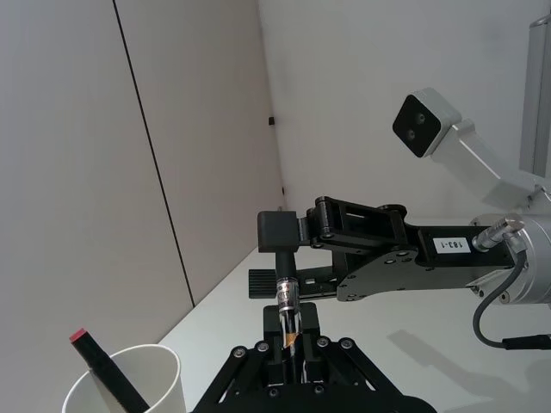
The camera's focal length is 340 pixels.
<question>How far back from the spot at (129,330) is the spot at (420,187) along the optical axis?</question>
<answer>30.5 cm behind.</answer>
<question>does the camera sit more than 8 cm from the pen @ (288,297)
Return a boolean.</question>
<answer>True</answer>
<question>What's the distance to the spot at (3,203) from the camera position?</question>
<answer>The depth is 32.0 cm.</answer>
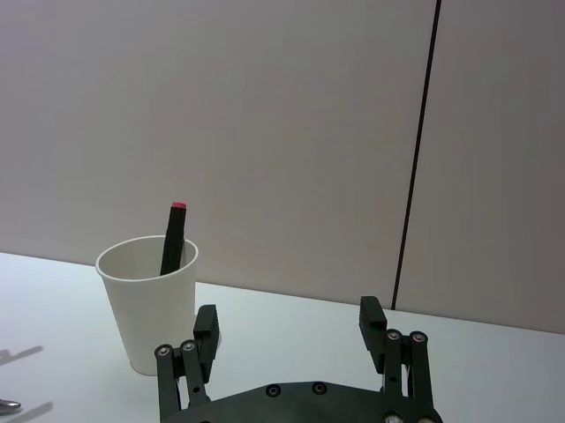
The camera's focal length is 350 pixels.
<question>How far back from the cup @ (147,305) is the spot at (335,304) along the optical axis?</question>
<answer>15.9 cm behind.</answer>
<question>does the camera sit more than 10 cm from the spot at (454,348)
Return a boolean.</question>
<answer>True</answer>
<question>What's the distance to the spot at (489,330) from the camera position?</question>
<answer>The depth is 38.4 cm.</answer>
